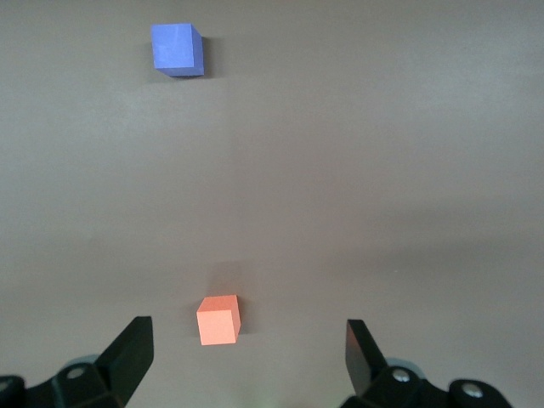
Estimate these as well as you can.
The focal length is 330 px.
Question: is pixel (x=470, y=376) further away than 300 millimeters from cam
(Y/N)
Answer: Y

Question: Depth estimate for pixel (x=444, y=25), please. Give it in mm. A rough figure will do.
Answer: 514 millimeters

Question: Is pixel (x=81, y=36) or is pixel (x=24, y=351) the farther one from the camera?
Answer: Pixel (x=24, y=351)

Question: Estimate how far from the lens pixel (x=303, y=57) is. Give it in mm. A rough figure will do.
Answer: 530 millimeters

